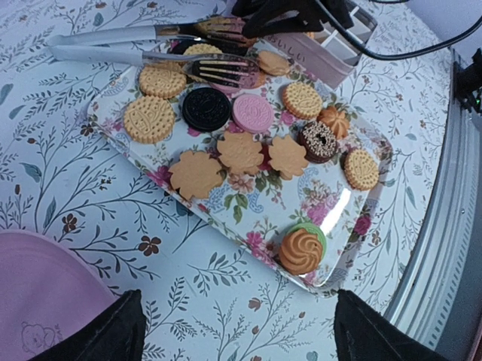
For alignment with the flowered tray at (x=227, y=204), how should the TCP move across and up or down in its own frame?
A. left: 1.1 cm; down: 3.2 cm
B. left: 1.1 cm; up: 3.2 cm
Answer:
A
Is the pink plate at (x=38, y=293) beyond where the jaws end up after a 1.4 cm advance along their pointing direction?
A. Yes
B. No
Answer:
A
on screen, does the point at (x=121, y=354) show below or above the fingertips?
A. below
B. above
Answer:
A
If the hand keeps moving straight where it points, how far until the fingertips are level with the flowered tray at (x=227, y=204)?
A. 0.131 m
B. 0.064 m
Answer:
A
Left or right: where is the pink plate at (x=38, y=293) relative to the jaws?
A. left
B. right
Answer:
A
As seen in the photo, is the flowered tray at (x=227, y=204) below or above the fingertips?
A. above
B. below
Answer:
A
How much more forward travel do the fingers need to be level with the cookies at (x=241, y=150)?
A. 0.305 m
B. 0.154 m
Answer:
B
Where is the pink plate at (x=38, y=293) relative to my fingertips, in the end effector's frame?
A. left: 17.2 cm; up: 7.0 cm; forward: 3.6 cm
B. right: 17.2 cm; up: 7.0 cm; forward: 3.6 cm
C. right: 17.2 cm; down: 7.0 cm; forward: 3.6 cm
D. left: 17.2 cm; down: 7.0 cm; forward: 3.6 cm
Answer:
D
